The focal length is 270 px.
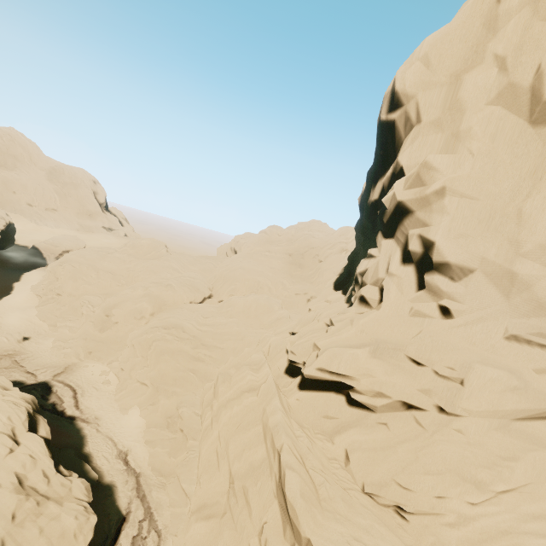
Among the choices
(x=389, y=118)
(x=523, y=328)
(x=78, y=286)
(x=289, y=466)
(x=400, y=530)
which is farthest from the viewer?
(x=78, y=286)

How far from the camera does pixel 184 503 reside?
2172 cm

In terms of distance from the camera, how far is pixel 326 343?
11000 millimetres

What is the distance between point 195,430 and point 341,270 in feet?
64.3

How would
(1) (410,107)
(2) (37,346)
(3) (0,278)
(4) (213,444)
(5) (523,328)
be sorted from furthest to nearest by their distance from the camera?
1. (3) (0,278)
2. (2) (37,346)
3. (4) (213,444)
4. (1) (410,107)
5. (5) (523,328)

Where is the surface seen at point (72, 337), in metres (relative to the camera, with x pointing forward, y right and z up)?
(39.09, -28.77, -9.22)

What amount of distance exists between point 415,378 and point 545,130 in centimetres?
856

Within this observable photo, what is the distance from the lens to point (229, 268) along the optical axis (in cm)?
4456

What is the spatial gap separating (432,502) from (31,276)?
230ft

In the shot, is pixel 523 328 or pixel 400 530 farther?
pixel 523 328

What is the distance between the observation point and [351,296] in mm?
14297

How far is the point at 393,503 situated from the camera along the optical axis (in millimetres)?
8625

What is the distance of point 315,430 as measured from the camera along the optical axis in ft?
35.5

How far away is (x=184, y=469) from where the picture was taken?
2214 centimetres

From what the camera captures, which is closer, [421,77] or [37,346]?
[421,77]

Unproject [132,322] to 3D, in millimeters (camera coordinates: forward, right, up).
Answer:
(37375, -19213, -6833)

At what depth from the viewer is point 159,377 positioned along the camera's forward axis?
96.1 ft

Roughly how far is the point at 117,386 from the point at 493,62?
40634mm

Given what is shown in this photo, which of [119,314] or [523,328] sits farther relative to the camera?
[119,314]

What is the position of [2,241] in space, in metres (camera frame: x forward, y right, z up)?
(54.84, -54.42, 6.26)

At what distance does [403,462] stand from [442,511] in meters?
1.45

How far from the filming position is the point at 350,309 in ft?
41.0

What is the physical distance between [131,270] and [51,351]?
1547cm
